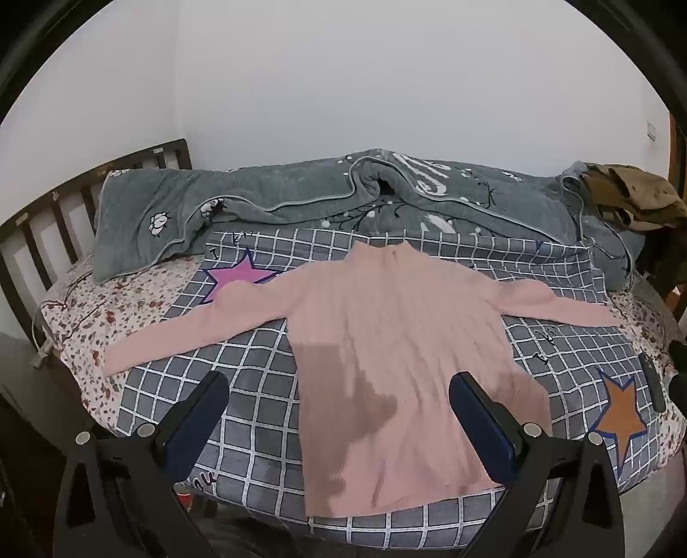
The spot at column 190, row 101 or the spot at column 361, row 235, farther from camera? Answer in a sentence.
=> For the spot at column 190, row 101 versus the spot at column 361, row 235, the deeper object is the spot at column 190, row 101.
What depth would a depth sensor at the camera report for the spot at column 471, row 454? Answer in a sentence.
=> From the lens, the spot at column 471, row 454 is about 237 mm away.
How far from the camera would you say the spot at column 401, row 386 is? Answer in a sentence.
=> The camera is separated from the spot at column 401, row 386 by 313 mm.
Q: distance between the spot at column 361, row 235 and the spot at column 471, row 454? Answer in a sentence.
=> Going straight from the spot at column 361, row 235 to the spot at column 471, row 454 covers 488 mm.
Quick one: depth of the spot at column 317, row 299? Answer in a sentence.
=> The depth of the spot at column 317, row 299 is 458 mm.
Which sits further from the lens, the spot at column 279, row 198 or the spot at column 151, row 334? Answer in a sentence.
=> Between the spot at column 151, row 334 and the spot at column 279, row 198, the object deeper in the scene is the spot at column 279, row 198.
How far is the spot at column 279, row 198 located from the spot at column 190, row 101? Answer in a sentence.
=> The Euclidean distance from the spot at column 279, row 198 to the spot at column 190, row 101 measures 818 mm.
